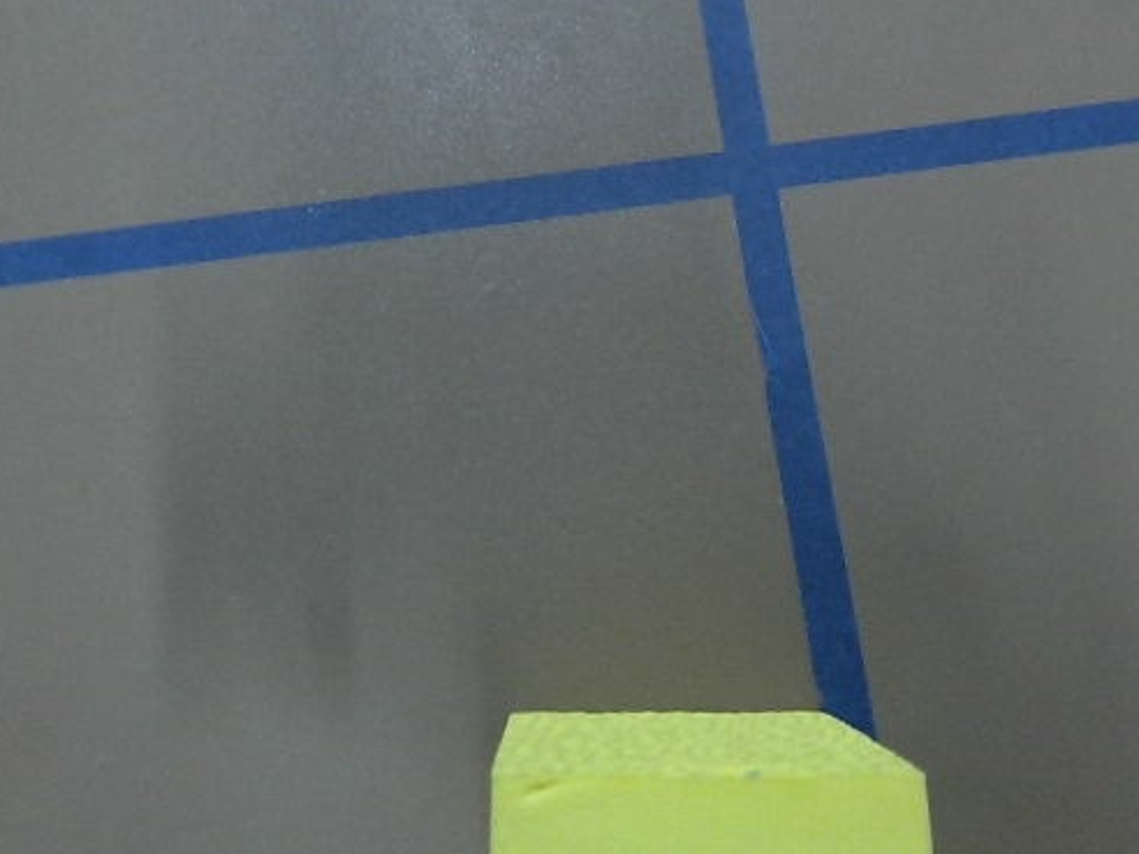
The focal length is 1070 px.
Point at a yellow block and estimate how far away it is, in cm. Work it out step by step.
Position in the image: (593, 788)
Endpoints: (494, 790), (924, 790)
Size in pixels = 924 - 494 = 430 px
Actual size ~ 6.0 cm
Distance from the camera = focal length * actual size / size in pixels = 1070 * 6.0 / 430 = 14.9 cm
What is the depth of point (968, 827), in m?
0.203
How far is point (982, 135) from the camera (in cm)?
23.3
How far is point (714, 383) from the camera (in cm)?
22.2
